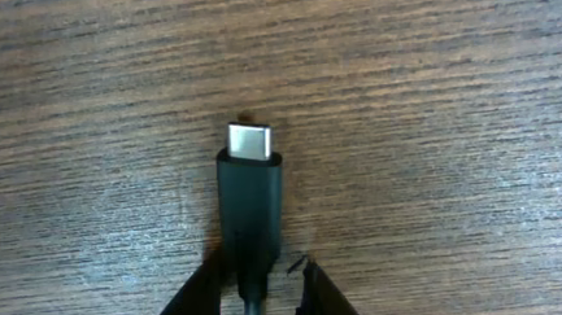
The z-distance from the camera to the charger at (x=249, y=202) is 0.082 m.
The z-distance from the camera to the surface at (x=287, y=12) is 0.069 m.
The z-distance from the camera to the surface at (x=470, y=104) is 0.077 m.
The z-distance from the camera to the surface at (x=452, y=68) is 0.073 m.
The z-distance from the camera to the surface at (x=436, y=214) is 0.088 m.
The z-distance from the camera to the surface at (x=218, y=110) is 0.077 m.
